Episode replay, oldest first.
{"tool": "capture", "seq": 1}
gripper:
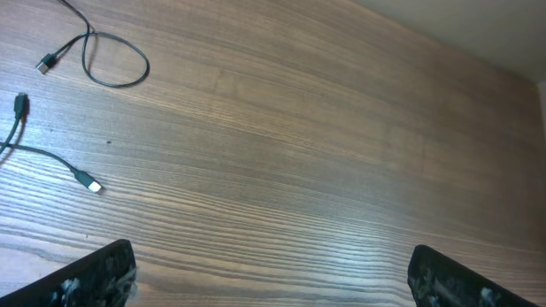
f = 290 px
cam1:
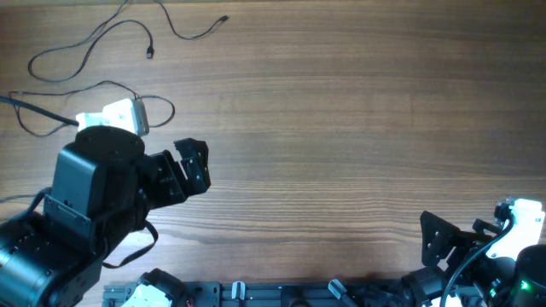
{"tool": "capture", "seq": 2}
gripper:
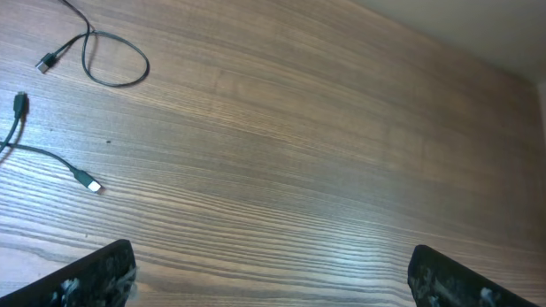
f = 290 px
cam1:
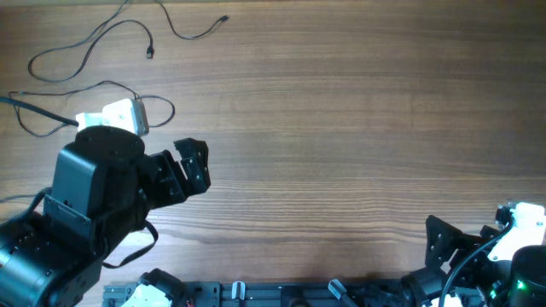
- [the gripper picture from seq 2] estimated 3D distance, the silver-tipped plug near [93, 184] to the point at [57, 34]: 0.238 m
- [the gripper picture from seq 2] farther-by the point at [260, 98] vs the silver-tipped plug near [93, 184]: 0.127 m
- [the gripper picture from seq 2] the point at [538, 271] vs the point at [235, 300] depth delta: 0.256 m
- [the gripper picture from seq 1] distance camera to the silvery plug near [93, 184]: 0.403 m
